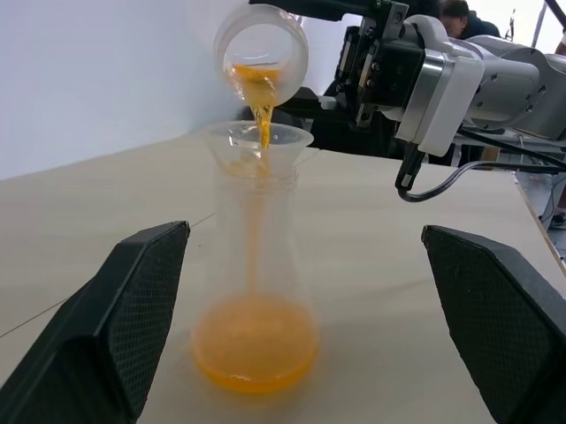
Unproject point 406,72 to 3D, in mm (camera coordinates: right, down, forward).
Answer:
(66, -76, 186)

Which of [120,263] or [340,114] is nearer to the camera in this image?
[120,263]

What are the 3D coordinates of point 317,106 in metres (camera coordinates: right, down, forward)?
(0.024, -0.074, 0.241)

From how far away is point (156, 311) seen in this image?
76 millimetres

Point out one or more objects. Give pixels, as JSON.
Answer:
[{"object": "bottle", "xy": [256, 291]}, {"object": "orange liquid", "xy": [256, 89]}, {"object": "funnel", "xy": [257, 140]}]

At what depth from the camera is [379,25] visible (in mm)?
186

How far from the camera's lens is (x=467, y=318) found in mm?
76

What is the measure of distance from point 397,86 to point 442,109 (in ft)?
0.089

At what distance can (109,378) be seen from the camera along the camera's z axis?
61mm

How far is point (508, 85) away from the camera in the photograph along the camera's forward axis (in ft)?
0.745

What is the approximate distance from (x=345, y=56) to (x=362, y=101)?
0.133 ft

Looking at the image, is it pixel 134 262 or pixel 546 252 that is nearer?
pixel 134 262

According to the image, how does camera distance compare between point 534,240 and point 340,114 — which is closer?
point 340,114

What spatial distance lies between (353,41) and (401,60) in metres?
0.036

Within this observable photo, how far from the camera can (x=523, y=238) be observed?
455 millimetres

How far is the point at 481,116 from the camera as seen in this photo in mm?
240

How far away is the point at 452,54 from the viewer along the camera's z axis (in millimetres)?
186

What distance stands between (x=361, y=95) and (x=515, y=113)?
0.128 metres
